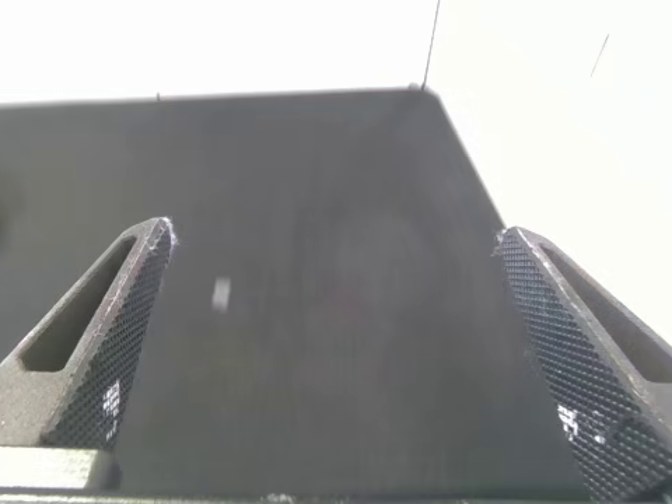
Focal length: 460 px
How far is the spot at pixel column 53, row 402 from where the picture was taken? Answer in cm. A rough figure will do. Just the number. 7
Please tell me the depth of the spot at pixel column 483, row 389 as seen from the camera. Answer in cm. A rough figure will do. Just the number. 35
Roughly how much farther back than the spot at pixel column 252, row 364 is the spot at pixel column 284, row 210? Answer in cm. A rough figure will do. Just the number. 14
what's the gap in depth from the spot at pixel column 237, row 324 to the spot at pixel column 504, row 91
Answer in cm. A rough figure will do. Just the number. 13
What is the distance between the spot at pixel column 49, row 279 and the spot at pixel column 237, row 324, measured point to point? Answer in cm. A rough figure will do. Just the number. 20
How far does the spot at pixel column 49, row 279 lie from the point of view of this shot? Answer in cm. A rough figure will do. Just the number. 41
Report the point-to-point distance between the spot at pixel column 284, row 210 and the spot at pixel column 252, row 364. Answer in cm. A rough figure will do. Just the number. 19
